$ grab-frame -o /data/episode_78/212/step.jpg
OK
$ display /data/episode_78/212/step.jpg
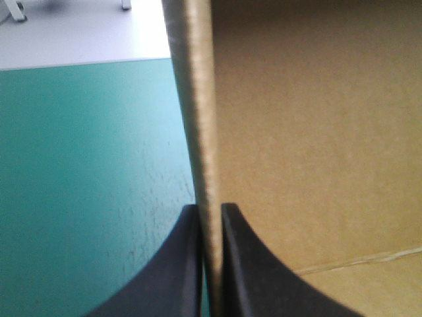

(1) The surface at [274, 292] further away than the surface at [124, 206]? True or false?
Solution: False.
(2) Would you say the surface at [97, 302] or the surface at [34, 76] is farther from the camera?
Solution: Probably the surface at [34, 76].
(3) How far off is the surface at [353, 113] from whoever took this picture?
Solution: The depth is 7.5 in.
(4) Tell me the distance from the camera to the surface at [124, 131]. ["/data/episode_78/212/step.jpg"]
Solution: I'd say 19.4 in.
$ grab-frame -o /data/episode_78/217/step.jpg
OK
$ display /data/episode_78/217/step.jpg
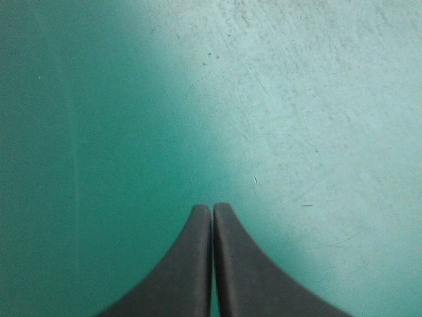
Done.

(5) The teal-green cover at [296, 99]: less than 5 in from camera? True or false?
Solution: False.
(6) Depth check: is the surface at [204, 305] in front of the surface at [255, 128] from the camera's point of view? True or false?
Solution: True.
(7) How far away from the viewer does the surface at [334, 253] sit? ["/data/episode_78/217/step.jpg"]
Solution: Around 10.9 in.
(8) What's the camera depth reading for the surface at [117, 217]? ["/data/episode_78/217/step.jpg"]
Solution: Close to 12.8 in.
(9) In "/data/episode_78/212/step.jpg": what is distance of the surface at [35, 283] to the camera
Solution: That's 14.5 in.
